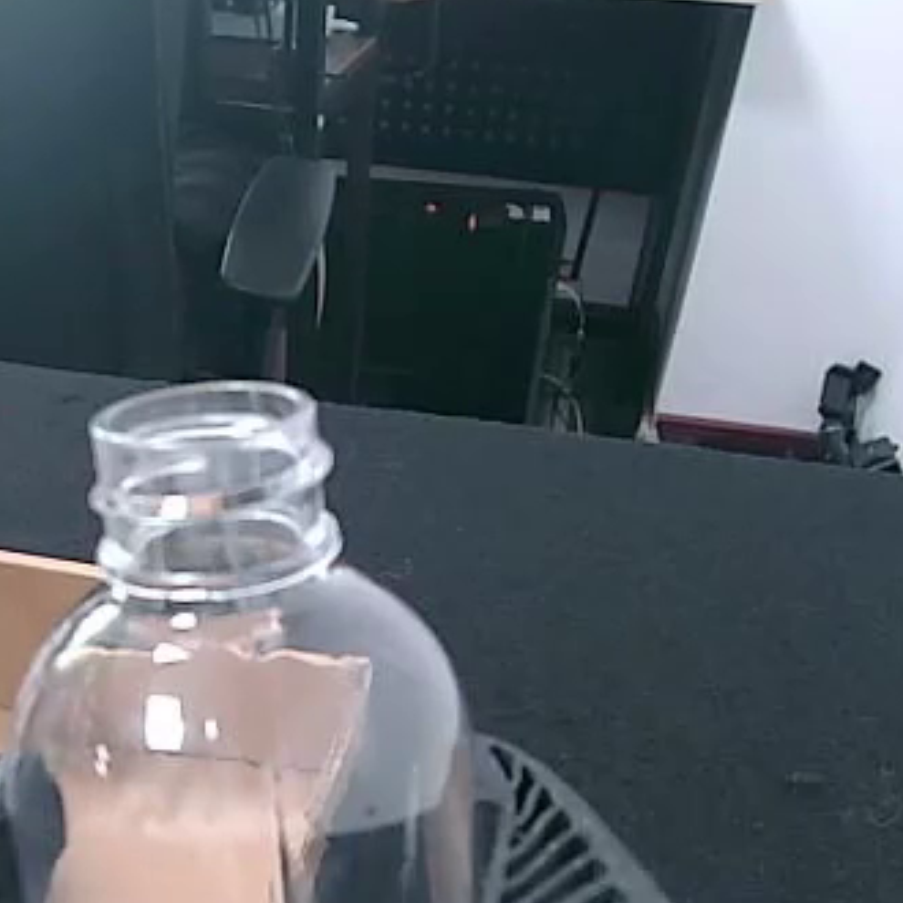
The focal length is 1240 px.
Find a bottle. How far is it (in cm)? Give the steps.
Pixel: (244, 718)
Edges: (65, 814), (470, 802)
Size in the image = sqrt((470 - 65)**2 + (814 - 802)**2) = 405 px
Real size ~ 3.7 cm
Depth = focal length * real size / size in the image = 1240 * 3.7 / 405 = 11.3 cm
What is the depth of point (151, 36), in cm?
70.4
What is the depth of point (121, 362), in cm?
83.8
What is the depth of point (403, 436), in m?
0.48
